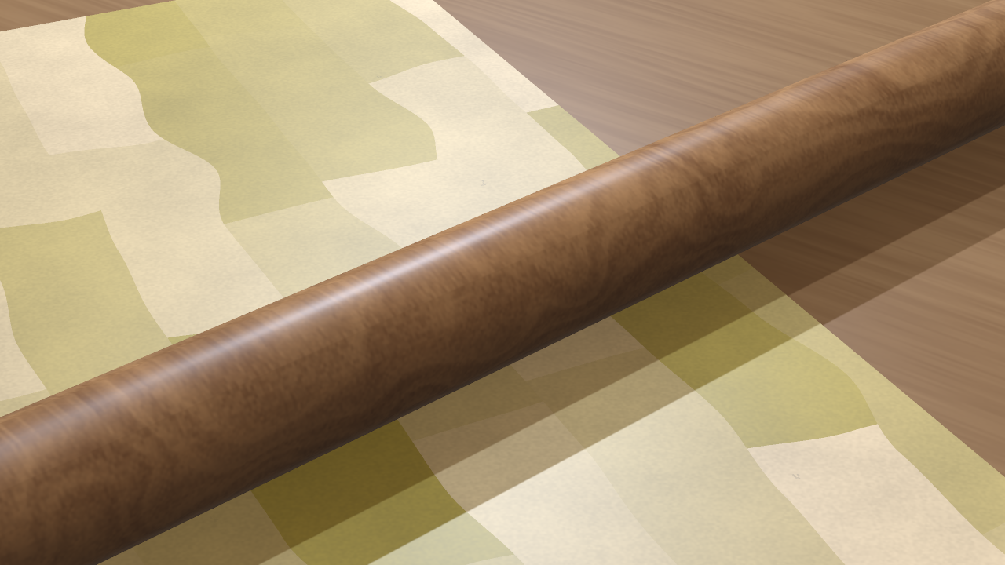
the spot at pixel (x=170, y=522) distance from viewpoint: 27.9cm.
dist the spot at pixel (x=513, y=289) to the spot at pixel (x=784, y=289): 6.3cm.
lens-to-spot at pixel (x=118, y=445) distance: 27.0cm.
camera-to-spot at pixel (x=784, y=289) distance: 35.0cm.
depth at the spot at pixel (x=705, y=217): 33.6cm.
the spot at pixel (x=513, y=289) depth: 31.1cm.
